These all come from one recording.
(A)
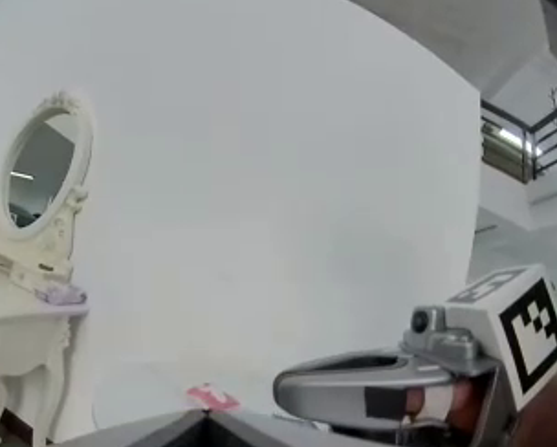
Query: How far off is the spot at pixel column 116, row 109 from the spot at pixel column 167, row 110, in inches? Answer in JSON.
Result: {"value_in": 9.7}
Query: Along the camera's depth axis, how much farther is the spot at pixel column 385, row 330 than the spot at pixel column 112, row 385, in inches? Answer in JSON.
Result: {"value_in": 17.7}
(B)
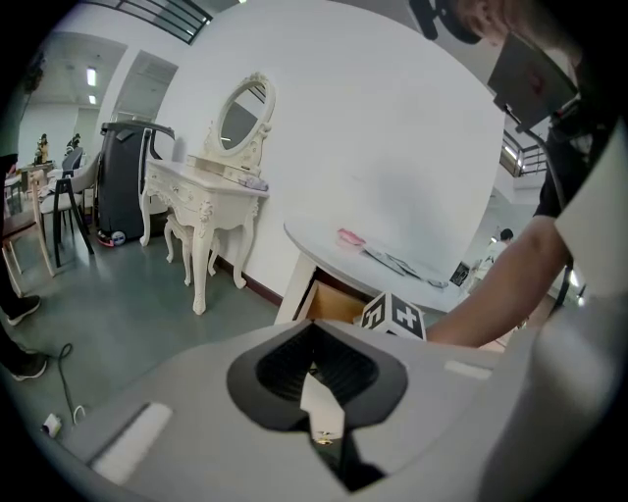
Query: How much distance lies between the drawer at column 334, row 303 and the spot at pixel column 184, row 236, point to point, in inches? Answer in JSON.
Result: {"value_in": 37.9}
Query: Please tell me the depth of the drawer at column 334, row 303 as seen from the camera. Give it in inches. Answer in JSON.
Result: {"value_in": 17.3}
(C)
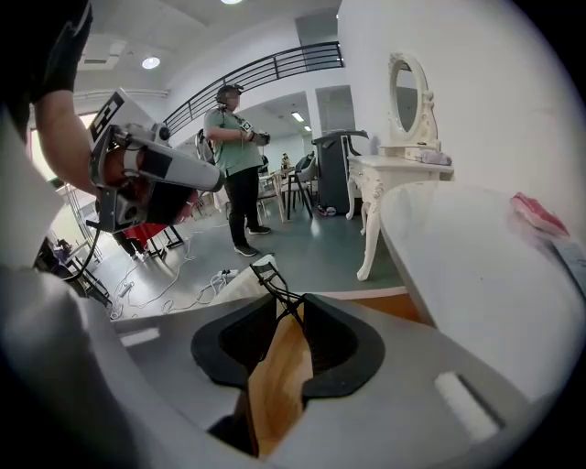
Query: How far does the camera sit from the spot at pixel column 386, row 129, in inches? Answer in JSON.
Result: {"value_in": 42.2}
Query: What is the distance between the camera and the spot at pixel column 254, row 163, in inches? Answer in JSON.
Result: {"value_in": 44.3}
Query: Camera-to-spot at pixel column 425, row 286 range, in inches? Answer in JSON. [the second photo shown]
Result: {"value_in": 14.7}
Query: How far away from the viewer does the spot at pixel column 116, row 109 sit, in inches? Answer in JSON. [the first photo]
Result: {"value_in": 40.4}
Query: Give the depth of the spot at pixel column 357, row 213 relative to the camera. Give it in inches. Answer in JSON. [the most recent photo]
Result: {"value_in": 69.6}
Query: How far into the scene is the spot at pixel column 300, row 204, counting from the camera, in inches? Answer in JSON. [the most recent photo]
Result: {"value_in": 99.2}
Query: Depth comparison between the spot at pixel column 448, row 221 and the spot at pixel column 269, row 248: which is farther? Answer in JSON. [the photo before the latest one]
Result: {"value": "spot at pixel column 269, row 248"}
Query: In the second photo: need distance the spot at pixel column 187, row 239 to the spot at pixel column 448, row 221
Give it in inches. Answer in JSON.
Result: {"value_in": 61.0}
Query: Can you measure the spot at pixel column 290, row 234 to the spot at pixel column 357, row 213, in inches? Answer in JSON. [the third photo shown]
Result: {"value_in": 37.2}
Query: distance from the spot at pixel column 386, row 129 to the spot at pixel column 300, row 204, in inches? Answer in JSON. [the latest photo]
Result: {"value_in": 69.1}
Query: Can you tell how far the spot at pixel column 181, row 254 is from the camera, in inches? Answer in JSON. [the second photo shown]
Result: {"value_in": 43.3}
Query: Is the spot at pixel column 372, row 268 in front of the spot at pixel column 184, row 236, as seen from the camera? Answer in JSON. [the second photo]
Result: {"value": true}
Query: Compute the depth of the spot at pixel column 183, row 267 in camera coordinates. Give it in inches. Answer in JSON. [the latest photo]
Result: {"value_in": 54.7}
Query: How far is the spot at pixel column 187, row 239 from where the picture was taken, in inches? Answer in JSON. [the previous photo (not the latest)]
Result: {"value_in": 30.3}
